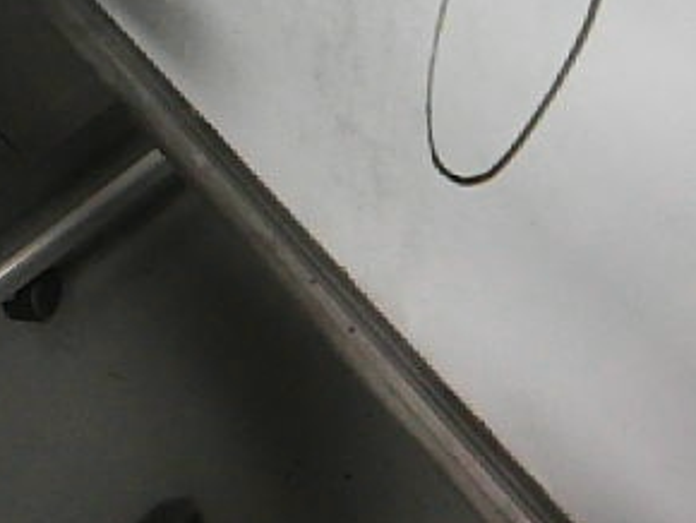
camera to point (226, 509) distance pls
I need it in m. Around 1.245 m.
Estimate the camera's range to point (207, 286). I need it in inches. 53.2 in.
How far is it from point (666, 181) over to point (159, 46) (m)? Roughly 0.192 m in a straight line.
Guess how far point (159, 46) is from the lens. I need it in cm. It's about 37.1 cm away.
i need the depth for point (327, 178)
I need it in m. Estimated at 0.318 m.
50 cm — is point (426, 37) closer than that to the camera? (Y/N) Y.
